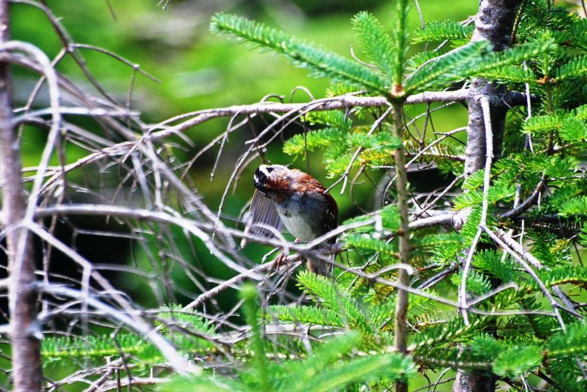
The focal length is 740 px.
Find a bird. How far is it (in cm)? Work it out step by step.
Pixel: (291, 208)
Endpoints: (254, 175), (332, 243)
Apparent size = √((332 − 254)² + (243 − 175)²) = 103 px
Physical size ≈ 9.5 cm
Distance = focal length × physical size / apparent size = 740 × 9.5 / 103 = 68.3 cm
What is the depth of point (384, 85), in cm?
38.1
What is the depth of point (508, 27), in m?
0.47
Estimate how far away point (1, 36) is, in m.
0.38
